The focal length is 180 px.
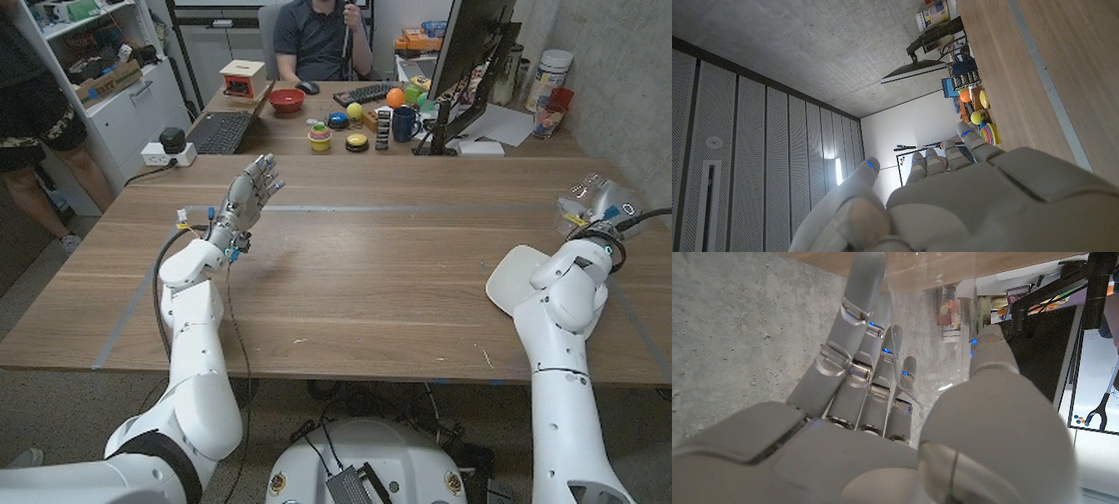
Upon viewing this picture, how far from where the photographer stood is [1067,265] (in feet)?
1.874

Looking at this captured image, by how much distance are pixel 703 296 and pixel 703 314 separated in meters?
0.023

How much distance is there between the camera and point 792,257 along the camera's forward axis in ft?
1.218

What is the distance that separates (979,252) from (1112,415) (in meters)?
1.919

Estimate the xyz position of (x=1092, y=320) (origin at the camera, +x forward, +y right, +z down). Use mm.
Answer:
(417, 462, -124)

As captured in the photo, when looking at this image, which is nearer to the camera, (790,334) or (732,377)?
(732,377)

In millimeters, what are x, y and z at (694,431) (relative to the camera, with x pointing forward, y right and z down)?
(278, -290, 72)

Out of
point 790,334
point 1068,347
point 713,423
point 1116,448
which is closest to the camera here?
point 713,423

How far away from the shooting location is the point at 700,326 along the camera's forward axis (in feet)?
0.928

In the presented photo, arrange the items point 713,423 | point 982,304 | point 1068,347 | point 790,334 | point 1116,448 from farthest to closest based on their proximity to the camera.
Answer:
point 1116,448 → point 982,304 → point 1068,347 → point 790,334 → point 713,423

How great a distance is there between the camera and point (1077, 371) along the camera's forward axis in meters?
1.469

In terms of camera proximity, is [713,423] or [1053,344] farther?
[1053,344]

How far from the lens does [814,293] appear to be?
0.425 m

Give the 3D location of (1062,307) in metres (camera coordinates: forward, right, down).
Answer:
(0.626, 0.581, -0.225)

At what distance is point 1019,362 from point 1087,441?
66.26 inches

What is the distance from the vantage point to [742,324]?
323 mm

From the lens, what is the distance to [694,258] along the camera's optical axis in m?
0.279

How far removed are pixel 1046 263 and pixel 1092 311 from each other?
149mm

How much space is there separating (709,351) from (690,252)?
0.401 feet

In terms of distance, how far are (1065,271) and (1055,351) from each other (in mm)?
233

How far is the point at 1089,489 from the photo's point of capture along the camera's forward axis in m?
1.678

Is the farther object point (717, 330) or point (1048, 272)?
point (1048, 272)

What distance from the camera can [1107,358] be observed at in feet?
4.437
